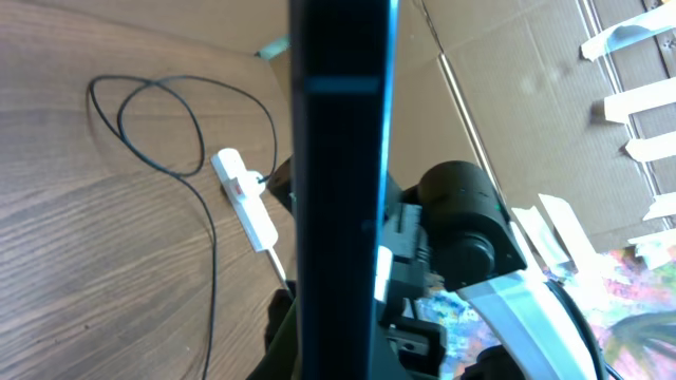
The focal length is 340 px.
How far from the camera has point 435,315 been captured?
103.4cm

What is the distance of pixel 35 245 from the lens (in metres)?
0.364

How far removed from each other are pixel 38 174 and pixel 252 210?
1.075 ft

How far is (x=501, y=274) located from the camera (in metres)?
0.224

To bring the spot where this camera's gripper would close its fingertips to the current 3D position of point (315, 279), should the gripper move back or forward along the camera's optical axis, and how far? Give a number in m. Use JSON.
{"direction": "back", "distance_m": 0.041}

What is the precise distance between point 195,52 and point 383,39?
0.791 m

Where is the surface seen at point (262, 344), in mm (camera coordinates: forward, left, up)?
(593, 133, -267)

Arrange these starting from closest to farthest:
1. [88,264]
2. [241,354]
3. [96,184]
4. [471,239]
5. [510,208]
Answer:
1. [471,239]
2. [88,264]
3. [96,184]
4. [241,354]
5. [510,208]

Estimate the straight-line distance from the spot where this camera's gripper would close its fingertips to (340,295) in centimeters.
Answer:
4.4

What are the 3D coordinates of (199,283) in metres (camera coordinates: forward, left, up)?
(0.526, 0.215, -0.143)

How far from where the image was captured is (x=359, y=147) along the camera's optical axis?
1.86 inches

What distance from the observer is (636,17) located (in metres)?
0.710

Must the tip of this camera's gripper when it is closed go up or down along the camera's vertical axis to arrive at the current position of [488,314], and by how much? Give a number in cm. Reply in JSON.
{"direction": "down", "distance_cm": 5.7}

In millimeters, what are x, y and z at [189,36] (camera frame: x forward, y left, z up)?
(715, 313, 324)

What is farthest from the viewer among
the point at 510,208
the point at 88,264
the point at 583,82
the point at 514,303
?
the point at 510,208

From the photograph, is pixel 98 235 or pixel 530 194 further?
pixel 530 194

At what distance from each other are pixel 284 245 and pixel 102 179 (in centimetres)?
37.9

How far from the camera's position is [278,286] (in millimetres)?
684

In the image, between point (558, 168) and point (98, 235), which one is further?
point (558, 168)

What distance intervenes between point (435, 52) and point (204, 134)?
1.901 feet

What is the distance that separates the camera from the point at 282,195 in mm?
232

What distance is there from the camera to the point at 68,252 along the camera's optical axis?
15.25 inches

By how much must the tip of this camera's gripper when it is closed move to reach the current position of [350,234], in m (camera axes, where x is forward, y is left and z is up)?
(-0.044, -0.003, 0.027)

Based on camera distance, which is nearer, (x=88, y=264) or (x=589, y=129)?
(x=88, y=264)

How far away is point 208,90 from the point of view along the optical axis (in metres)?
0.714

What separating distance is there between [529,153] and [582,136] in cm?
11.5

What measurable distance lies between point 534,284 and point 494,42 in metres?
0.736
